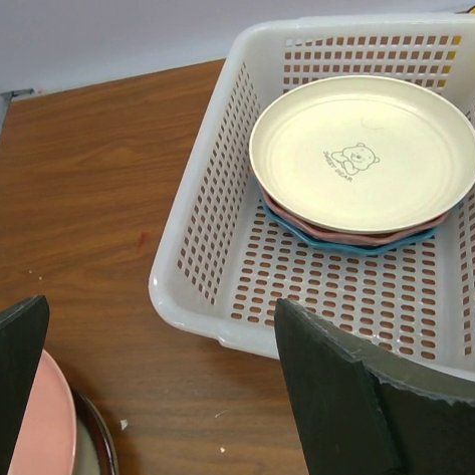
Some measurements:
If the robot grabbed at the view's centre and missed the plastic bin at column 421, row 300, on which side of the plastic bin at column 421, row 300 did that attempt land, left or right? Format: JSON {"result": "left"}
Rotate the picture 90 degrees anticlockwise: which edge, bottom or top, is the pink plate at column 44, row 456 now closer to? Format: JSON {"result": "bottom"}
